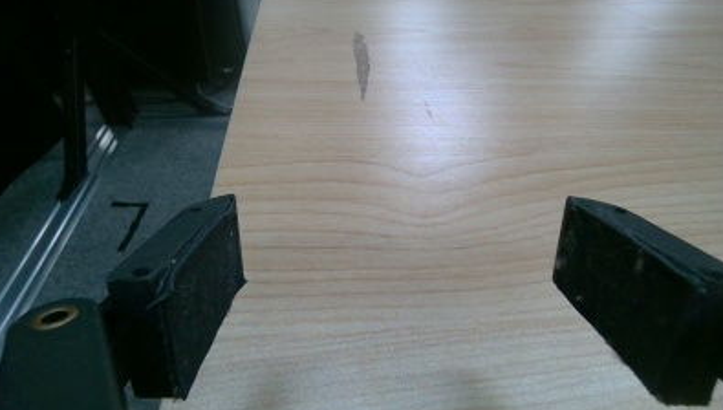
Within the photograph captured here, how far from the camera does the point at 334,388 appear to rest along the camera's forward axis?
0.137 meters

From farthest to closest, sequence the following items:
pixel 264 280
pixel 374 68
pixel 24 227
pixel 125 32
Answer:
pixel 125 32
pixel 24 227
pixel 374 68
pixel 264 280

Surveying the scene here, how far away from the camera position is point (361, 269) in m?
0.172

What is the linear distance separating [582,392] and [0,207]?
155.1cm

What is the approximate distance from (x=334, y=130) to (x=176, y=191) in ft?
3.736

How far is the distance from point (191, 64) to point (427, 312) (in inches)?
60.44

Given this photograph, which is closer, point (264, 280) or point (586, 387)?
point (586, 387)

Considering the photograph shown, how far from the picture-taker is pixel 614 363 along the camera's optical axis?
0.472 ft

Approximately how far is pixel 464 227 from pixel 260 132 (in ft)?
0.436

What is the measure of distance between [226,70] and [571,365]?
5.215ft

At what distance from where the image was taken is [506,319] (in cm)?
15.6

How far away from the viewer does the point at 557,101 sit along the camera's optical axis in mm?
267

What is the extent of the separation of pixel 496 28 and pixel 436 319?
0.291 m

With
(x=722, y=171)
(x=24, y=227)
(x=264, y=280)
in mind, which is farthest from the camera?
(x=24, y=227)

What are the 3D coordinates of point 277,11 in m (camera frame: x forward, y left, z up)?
(0.371, 0.078, 0.180)

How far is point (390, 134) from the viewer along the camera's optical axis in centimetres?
24.0

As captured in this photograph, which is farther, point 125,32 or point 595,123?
point 125,32

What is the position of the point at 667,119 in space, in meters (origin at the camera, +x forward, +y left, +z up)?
(0.253, -0.194, 0.054)

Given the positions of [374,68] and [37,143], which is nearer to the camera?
[374,68]

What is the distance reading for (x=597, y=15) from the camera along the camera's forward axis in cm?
37.2

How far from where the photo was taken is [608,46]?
32.7 cm

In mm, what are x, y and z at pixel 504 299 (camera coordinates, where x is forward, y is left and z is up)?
(162, -59, -39)

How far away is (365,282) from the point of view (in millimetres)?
168
